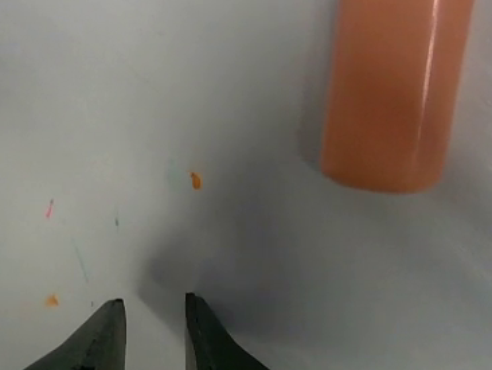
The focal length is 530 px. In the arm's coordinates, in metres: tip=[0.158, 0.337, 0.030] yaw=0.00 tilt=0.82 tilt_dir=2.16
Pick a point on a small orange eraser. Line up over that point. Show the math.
Small orange eraser: pixel (405, 11)
Going straight down, the gripper lands at: (168, 301)
Gap right in the picture ~ 0.061 m
Gap up in the picture ~ 0.070 m
Picture right, in the arm's axes = (cos(yaw), sin(yaw)) = (cos(0.00), sin(0.00)) = (1.000, 0.000)
Picture up, in the arm's axes = (-sin(yaw), cos(yaw)) = (0.000, 1.000)
Move = gap right * picture right + gap up * picture up = 0.061 * (1.000, 0.000) + 0.070 * (0.000, 1.000) = (0.061, 0.070) m
Target = tip + move = (0.158, 0.337) + (0.061, 0.070) = (0.219, 0.407) m
Length of the move = sqrt(0.061**2 + 0.070**2) = 0.093 m
Already lined up (within 0.02 m)? 0.093 >= 0.02, so no
